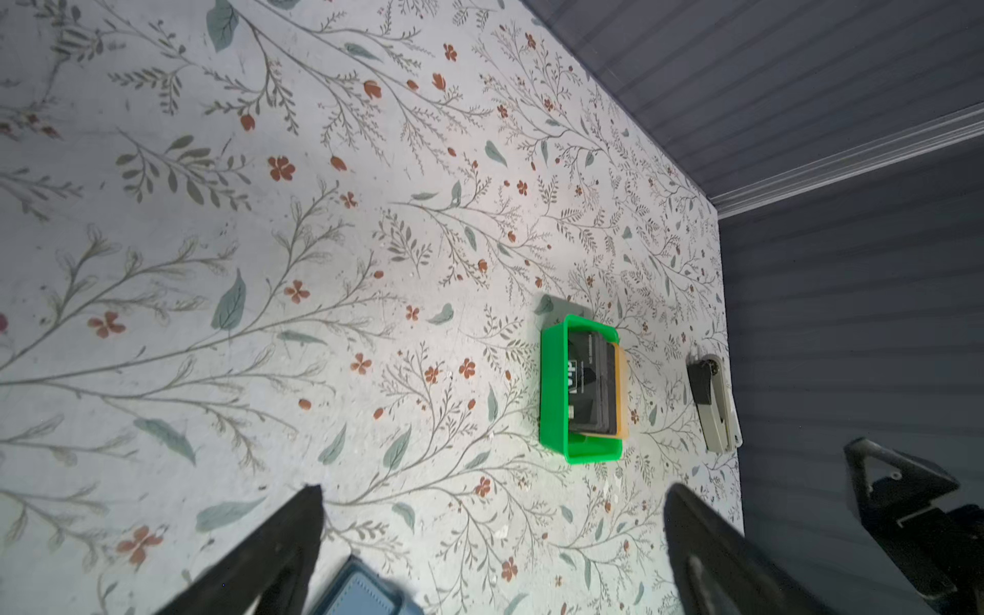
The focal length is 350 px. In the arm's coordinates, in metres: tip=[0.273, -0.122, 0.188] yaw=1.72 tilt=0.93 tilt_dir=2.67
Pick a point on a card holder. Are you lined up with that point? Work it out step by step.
Card holder: pixel (356, 594)
Where the gripper would land if lowered vertically: (323, 446)
Error right in the image ≈ 0.025 m
Error up in the image ≈ -0.083 m
Image right, in the arm's axes = (cos(yaw), sin(yaw)) = (cos(1.72), sin(1.72)) = (-0.149, 0.989)
Image up, in the arm's axes = (-sin(yaw), cos(yaw)) = (-0.989, -0.149)
Move = error right · image right + error up · image up = 0.025 · (-0.149, 0.989) + (-0.083) · (-0.989, -0.149) = (0.078, 0.037) m
New position = tip + move = (0.273, -0.122) + (0.078, 0.037) = (0.351, -0.085) m
Distance to move = √(0.078² + 0.037²) = 0.086 m
Lined up (within 0.02 m)? 0.086 ≥ 0.02, so no
